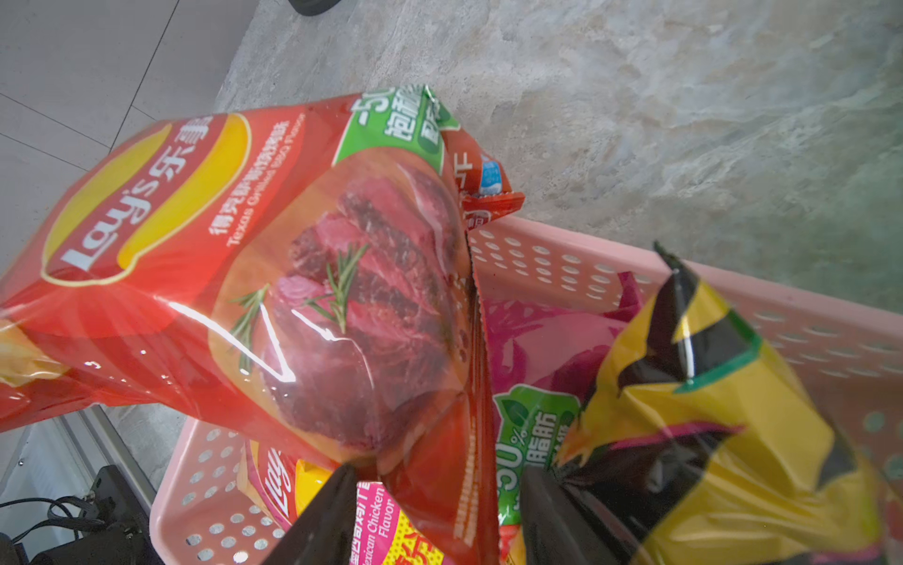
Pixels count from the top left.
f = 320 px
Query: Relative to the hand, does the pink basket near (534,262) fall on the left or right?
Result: right
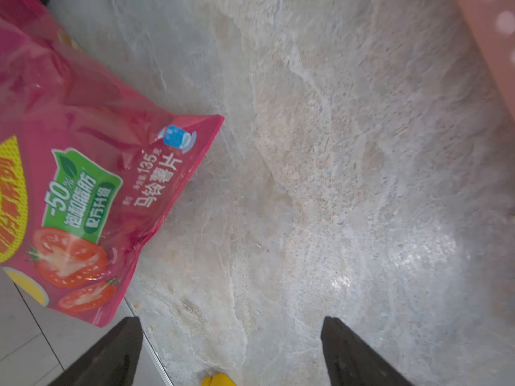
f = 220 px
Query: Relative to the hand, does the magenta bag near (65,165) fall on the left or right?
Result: left
